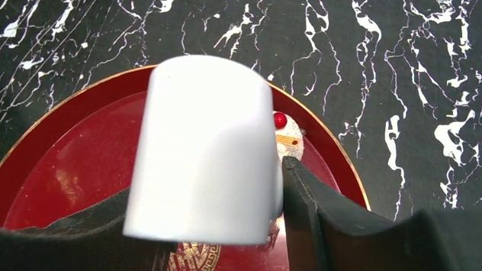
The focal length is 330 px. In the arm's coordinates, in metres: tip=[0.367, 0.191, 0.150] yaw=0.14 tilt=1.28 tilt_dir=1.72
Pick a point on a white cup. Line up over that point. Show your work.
White cup: at (206, 183)
Where the gripper would land: (233, 163)
Offset right in the image ≈ -0.004 m
Offset up in the image ≈ -0.023 m
Image right, in the arm's axes = (cos(yaw), sin(yaw)) = (cos(0.14), sin(0.14)) = (0.990, 0.140)
Image up, in the arm's axes = (-sin(yaw), cos(yaw)) = (-0.140, 0.990)
Move = offset right × image right + offset up × image up = -0.004 × (0.990, 0.140) + (-0.023) × (-0.140, 0.990) = (-0.001, -0.023) m
New position = tip + move = (0.367, 0.191) + (-0.001, -0.023) = (0.366, 0.168) m
Length of the move = √((-0.001)² + (-0.023)²) = 0.023 m
Lined up to begin with (within 0.02 m)? 0.023 ≥ 0.02, so no
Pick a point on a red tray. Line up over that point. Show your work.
Red tray: at (65, 168)
Where the gripper would land: (233, 163)
Offset right in the image ≈ -0.150 m
Offset up in the image ≈ 0.035 m
Image right, in the arm's axes = (cos(yaw), sin(yaw)) = (cos(0.14), sin(0.14)) = (0.990, 0.140)
Image up, in the arm's axes = (-sin(yaw), cos(yaw)) = (-0.140, 0.990)
Move = offset right × image right + offset up × image up = -0.150 × (0.990, 0.140) + 0.035 × (-0.140, 0.990) = (-0.153, 0.014) m
New position = tip + move = (0.367, 0.191) + (-0.153, 0.014) = (0.214, 0.205) m
Length of the move = √((-0.153)² + 0.014²) = 0.154 m
Lined up to begin with (within 0.02 m)? 0.154 ≥ 0.02, so no
